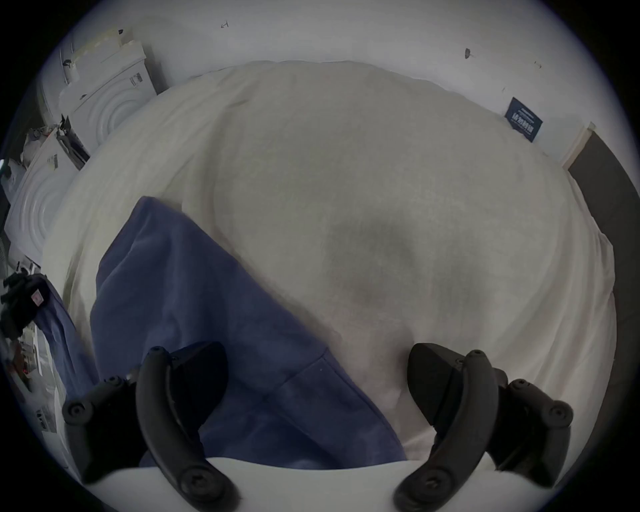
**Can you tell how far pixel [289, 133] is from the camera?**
Approximately 0.148 m.

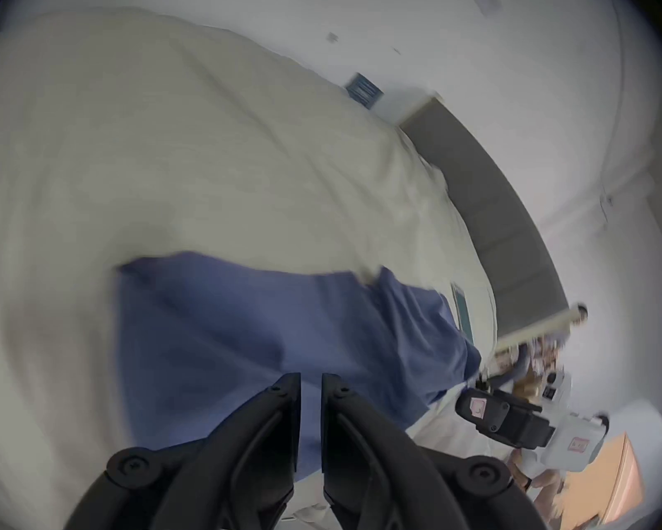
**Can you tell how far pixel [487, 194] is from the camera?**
Approximately 0.779 m.

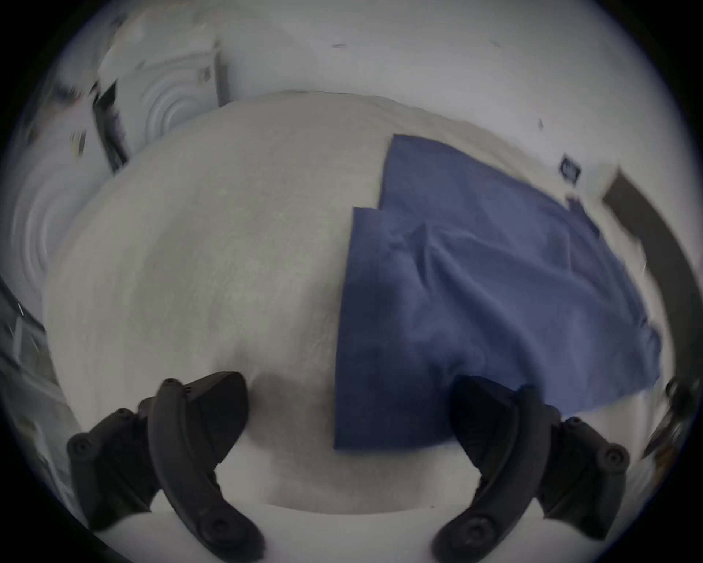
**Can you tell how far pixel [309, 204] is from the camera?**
Approximately 0.164 m.

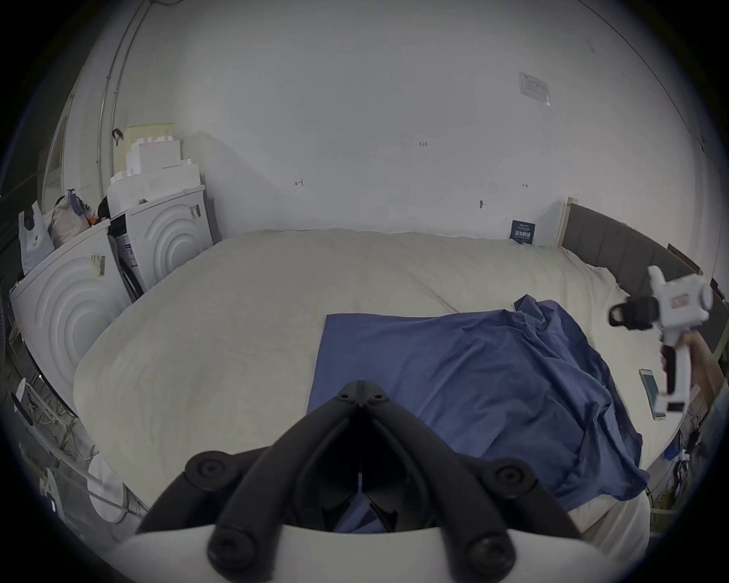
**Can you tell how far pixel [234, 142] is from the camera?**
Approximately 0.918 m.

